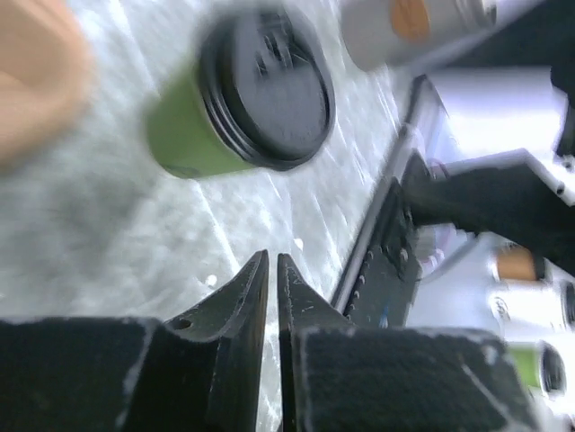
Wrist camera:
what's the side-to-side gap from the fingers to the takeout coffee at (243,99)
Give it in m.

Around 0.014 m left.

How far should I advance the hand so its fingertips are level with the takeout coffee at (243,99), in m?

0.062 m ahead.

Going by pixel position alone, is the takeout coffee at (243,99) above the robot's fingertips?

Yes.

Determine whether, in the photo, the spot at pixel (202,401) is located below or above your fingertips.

The spot at pixel (202,401) appears below the fingertips in the photo.

